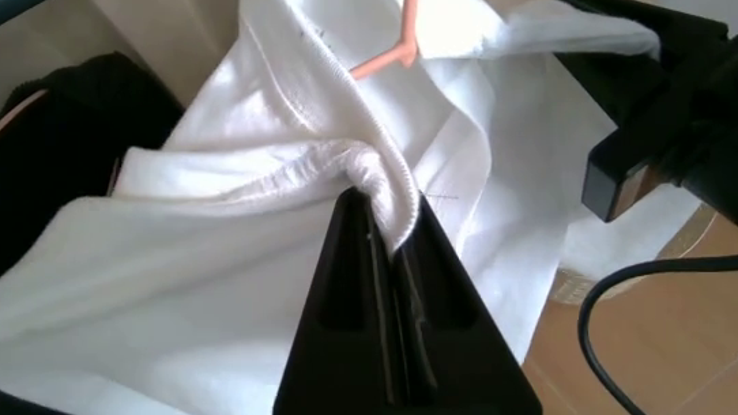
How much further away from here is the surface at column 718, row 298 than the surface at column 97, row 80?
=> Approx. 74.3 centimetres.
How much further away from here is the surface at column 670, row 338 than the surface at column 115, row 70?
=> Approx. 68.1 centimetres.
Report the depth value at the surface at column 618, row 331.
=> Approx. 121.4 centimetres.
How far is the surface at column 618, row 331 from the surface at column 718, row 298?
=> Approx. 27.1 centimetres.
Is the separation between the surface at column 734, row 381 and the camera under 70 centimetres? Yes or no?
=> No.
